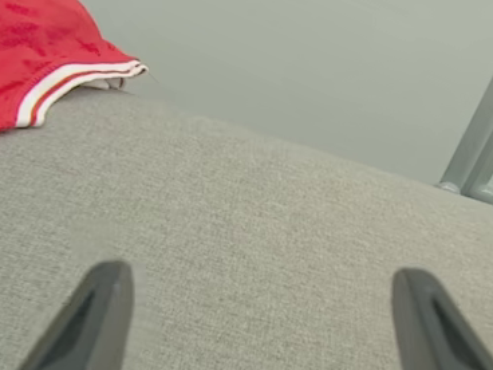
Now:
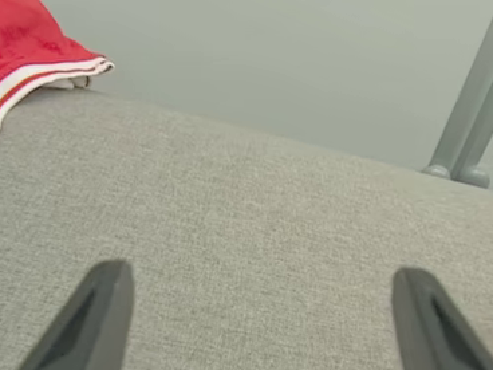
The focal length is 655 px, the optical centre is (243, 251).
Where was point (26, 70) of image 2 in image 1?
[67, 68]
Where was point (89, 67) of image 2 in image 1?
[124, 69]
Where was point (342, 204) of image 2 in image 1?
[360, 210]
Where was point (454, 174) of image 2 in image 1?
[465, 191]
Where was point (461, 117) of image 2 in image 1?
[474, 136]
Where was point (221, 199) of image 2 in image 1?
[247, 198]
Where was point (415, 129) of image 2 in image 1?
[429, 146]
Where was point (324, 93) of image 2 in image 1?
[343, 106]
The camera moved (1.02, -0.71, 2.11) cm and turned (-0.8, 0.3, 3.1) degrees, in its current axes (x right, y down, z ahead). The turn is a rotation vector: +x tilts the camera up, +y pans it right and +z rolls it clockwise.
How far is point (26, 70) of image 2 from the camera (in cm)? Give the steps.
Same point in image 1: (67, 68)
Lens distortion: small
Corrected for the turn = (67, 68) rotated by (0.8, -0.3, -3.1) degrees = (53, 68)
Parallax in x = 53 − 26 = 27 px
Pixels from centre = 53 − 243 = -190 px
Depth = (focal length × move right − pixels from centre × move ahead) / parallax = (655 × 1.02 − (-190) × 2.11) / 27 = (668.1 − (-400.9)) / 27 = 1069 / 27 = 39.6 cm
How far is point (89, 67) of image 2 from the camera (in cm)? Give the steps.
Same point in image 1: (124, 69)
Lens distortion: small
Corrected for the turn = (124, 69) rotated by (0.8, -0.3, -3.1) degrees = (110, 66)
Parallax in x = 110 − 89 = 21 px
Pixels from centre = 110 − 243 = -133 px
Depth = (focal length × move right − pixels from centre × move ahead) / parallax = (655 × 1.02 − (-133) × 2.11) / 21 = (668.1 − (-280.63)) / 21 = 948.73 / 21 = 45.2 cm
